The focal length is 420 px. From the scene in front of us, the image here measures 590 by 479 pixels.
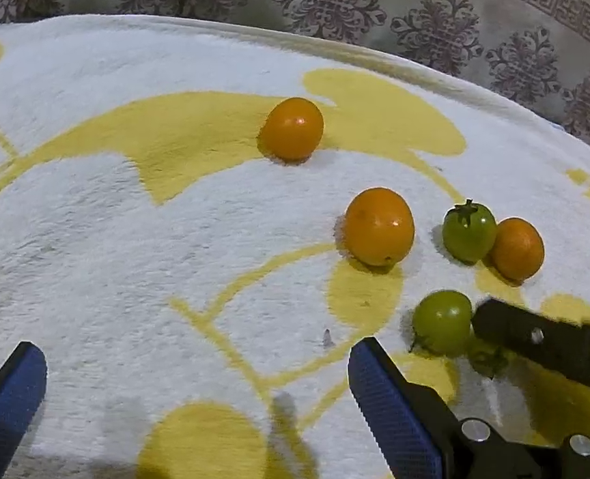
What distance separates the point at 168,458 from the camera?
124 mm

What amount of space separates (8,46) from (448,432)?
1.266 feet

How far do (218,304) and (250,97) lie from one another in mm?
176

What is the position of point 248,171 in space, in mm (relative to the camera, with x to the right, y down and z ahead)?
(-26, -39, 238)

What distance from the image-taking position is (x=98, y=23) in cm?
32.1

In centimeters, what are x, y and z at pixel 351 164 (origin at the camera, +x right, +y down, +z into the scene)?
(3.8, -4.9, 27.3)

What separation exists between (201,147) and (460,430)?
0.668 feet

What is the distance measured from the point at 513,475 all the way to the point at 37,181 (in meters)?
0.22

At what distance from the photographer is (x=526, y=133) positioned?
407mm

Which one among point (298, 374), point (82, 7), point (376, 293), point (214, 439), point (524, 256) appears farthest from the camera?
point (82, 7)

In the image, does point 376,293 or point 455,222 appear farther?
point 455,222

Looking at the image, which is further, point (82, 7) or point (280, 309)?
point (82, 7)

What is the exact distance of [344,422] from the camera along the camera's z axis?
0.16 m

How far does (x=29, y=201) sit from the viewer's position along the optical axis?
0.564 feet

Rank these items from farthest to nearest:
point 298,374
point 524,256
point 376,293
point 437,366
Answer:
point 524,256 > point 376,293 > point 437,366 > point 298,374

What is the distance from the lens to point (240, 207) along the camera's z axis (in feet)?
0.71

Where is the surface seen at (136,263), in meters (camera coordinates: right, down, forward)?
(-0.068, 0.011, 0.171)

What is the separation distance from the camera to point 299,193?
24.0 cm

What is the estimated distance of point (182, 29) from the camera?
353mm

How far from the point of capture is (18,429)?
8.0 centimetres

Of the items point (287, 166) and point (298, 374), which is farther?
point (287, 166)

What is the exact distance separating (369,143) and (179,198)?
15.3 centimetres

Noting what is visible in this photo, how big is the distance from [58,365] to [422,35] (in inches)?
20.21
